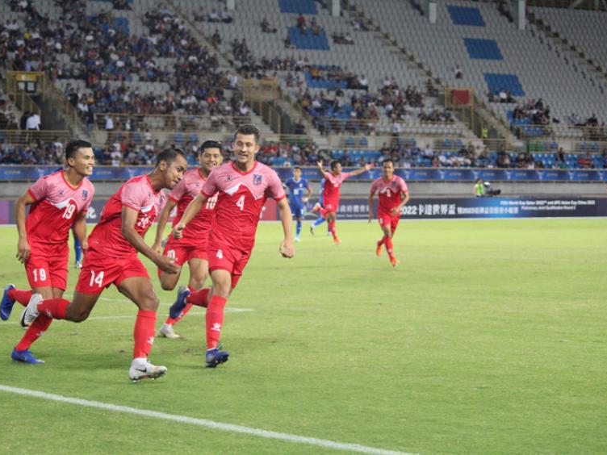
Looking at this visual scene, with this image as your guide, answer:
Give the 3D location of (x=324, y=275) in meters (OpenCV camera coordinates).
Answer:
(0.42, 0.94, 20.32)

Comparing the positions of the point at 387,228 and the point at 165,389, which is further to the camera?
the point at 387,228

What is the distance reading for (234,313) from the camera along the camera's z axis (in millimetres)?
14038

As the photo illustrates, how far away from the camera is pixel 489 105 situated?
6431 centimetres

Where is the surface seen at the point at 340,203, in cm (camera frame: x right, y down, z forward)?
(177, -115, 5021)

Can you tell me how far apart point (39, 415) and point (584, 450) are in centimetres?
371

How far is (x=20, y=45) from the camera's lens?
50.7 metres

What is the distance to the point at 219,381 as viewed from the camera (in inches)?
344

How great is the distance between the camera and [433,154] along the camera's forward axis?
56.5 metres

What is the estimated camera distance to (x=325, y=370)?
30.5 feet

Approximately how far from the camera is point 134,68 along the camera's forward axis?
53.4m

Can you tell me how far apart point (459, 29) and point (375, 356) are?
6415 cm

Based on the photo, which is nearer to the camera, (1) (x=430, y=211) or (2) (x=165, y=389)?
(2) (x=165, y=389)

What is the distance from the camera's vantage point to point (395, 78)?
211 ft

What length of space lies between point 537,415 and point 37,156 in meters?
40.1

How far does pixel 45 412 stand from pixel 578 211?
50.4 metres

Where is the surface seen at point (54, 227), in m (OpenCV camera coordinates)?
(-2.52, 0.00, 10.52)

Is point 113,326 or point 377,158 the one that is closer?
point 113,326

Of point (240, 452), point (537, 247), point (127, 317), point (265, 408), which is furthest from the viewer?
point (537, 247)

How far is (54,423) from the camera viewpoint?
278 inches

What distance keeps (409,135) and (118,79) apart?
16.2m

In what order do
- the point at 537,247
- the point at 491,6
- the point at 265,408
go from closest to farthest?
the point at 265,408 → the point at 537,247 → the point at 491,6

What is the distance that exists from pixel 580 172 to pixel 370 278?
135 feet
